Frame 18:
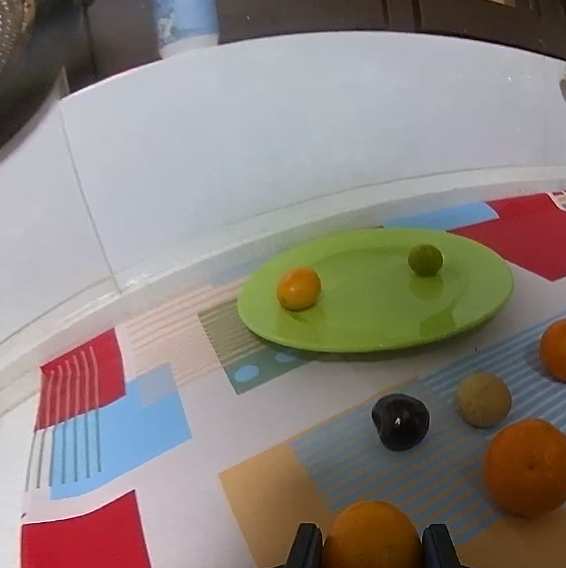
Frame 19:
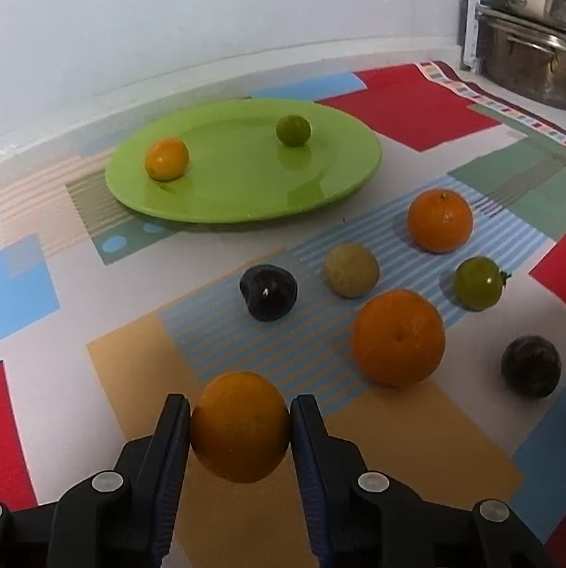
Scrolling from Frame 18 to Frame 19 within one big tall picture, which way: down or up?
Down.

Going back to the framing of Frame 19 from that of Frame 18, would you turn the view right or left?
Right.

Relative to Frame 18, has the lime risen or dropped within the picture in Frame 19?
Risen.

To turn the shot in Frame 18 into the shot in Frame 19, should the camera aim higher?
No.

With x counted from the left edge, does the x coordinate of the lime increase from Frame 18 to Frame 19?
No.

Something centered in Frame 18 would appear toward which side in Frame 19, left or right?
Left.

